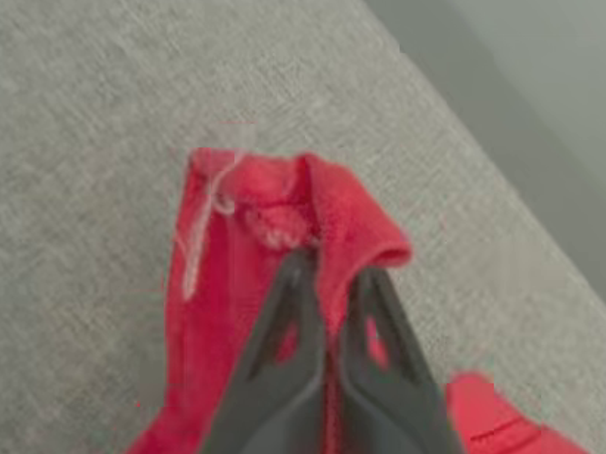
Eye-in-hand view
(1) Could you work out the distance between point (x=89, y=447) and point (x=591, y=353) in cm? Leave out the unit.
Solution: 15.6
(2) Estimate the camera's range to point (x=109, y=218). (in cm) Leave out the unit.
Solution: 17.1
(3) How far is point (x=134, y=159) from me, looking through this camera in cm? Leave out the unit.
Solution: 17.7
